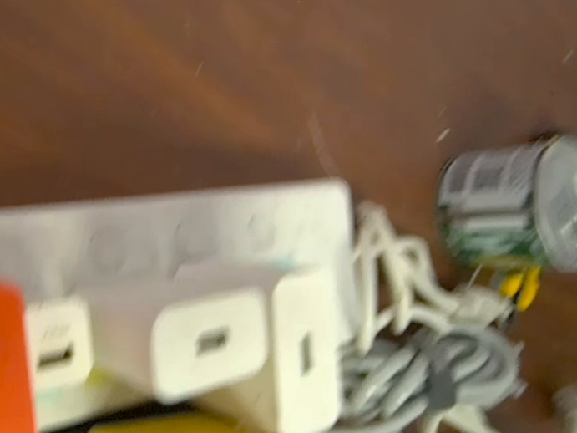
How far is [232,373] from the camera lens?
0.608 feet

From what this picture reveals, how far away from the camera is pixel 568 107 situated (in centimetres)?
55.9

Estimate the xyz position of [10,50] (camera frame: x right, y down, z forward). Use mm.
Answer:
(-117, -66, 214)

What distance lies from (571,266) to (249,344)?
0.28 metres

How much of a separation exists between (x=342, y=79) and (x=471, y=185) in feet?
0.36

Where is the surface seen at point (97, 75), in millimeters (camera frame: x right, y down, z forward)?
(-87, -61, 244)

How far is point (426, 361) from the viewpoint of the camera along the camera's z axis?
1.125ft

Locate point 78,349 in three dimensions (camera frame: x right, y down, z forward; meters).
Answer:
(-0.066, 0.040, 0.172)

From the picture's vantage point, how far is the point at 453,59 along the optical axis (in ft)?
1.45

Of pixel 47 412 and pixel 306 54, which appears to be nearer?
pixel 47 412

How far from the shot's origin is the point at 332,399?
218mm

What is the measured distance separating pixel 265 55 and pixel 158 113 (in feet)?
0.26

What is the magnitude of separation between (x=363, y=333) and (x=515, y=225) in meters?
0.13

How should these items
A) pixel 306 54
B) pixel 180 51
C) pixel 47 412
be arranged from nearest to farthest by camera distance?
pixel 47 412 → pixel 180 51 → pixel 306 54

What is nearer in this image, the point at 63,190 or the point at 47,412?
the point at 47,412

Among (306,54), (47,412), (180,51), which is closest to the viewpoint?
(47,412)

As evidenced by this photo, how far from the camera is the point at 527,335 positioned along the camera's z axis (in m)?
0.51

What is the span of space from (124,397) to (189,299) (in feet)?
0.19

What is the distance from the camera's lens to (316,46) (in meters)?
0.35

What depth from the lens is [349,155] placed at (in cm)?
36.8

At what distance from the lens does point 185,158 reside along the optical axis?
0.917 feet

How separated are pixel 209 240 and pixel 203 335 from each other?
0.216 ft
